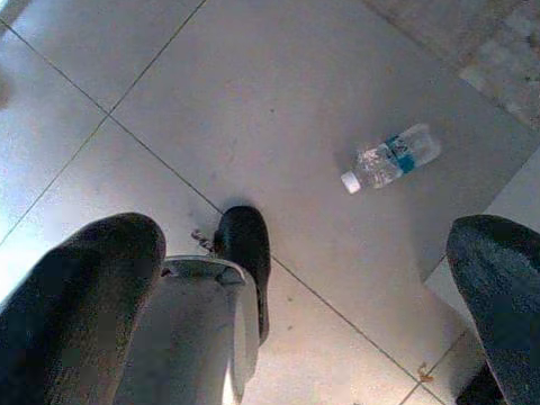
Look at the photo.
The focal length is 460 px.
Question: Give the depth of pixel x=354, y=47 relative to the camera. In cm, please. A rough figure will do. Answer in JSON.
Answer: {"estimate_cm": 63}

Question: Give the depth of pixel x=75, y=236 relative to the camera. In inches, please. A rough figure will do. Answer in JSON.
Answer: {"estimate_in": 3}

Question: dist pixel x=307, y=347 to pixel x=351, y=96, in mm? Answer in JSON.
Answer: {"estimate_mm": 362}

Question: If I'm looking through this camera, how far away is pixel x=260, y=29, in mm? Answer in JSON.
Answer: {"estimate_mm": 631}

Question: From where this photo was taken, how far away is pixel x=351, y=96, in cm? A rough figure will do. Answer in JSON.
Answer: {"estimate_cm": 63}

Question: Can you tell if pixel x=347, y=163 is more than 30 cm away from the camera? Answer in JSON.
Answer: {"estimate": true}

